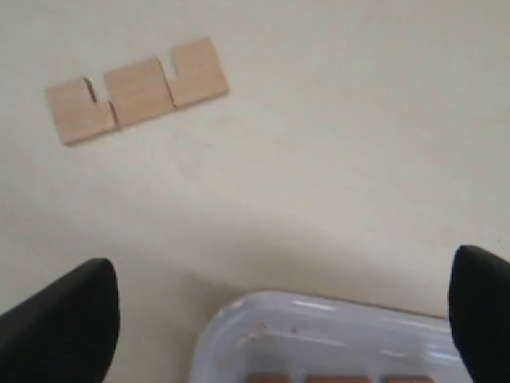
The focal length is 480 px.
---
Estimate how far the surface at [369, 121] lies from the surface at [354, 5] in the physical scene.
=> About 5.5 cm
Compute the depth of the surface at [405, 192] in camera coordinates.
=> About 20.8 cm
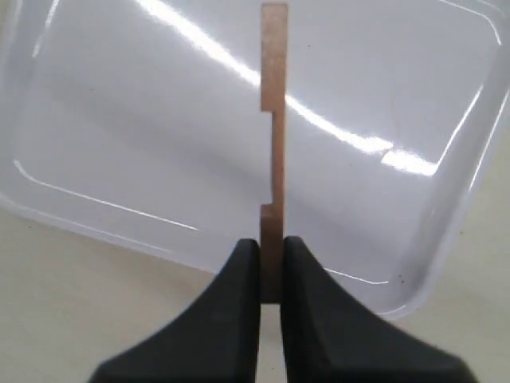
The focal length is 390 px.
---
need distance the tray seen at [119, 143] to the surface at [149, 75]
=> About 4.0 cm
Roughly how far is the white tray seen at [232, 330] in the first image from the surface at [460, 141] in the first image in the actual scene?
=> About 12.8 cm
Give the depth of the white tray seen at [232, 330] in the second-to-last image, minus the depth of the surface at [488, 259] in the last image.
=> -3.0 cm
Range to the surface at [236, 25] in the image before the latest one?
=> About 21.7 cm
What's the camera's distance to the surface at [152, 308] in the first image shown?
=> About 20.5 cm
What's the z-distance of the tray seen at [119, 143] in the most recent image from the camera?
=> About 21.5 cm
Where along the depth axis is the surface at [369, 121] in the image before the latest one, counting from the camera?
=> About 21.1 cm
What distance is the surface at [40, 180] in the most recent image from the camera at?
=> About 21.8 cm
